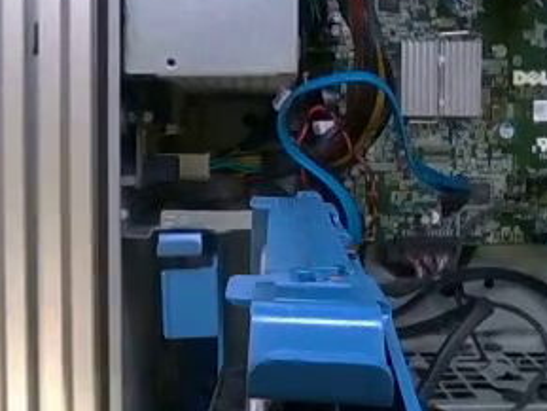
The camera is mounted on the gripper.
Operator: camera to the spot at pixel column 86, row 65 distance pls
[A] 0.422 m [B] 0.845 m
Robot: A
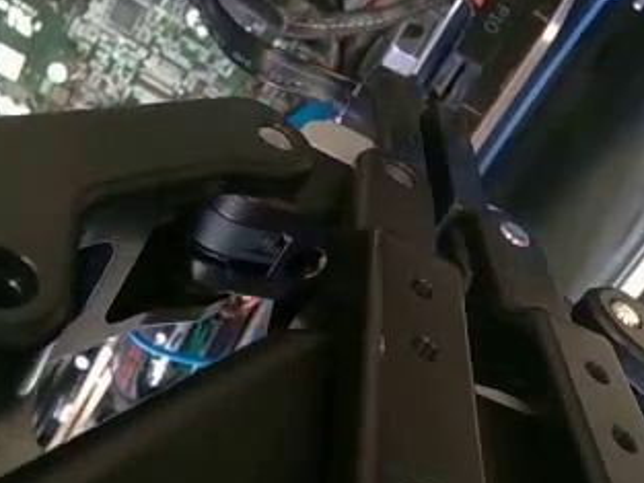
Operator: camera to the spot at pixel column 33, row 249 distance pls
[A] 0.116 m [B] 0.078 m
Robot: B
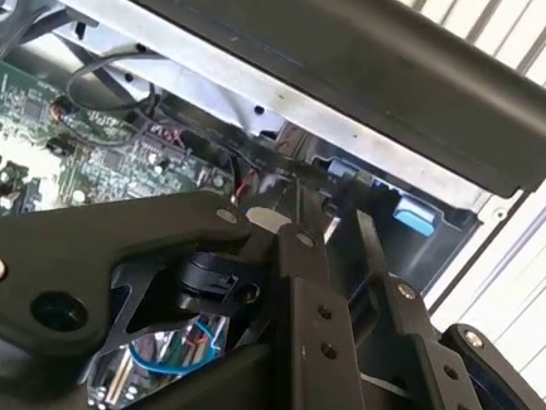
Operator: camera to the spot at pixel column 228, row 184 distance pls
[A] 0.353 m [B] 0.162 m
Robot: A
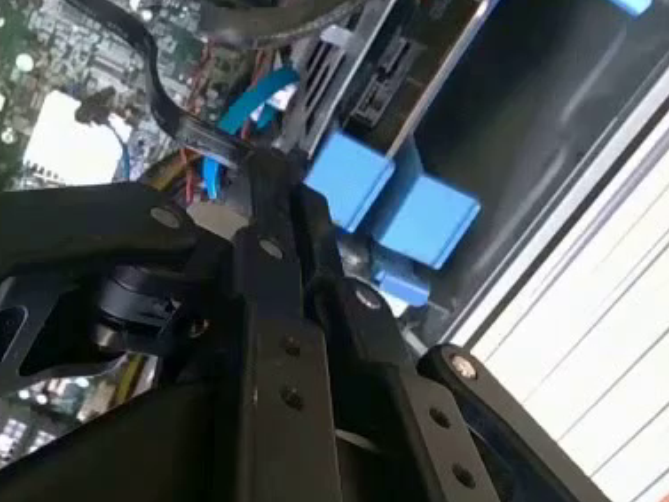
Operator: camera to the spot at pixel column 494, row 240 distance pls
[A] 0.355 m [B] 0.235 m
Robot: B
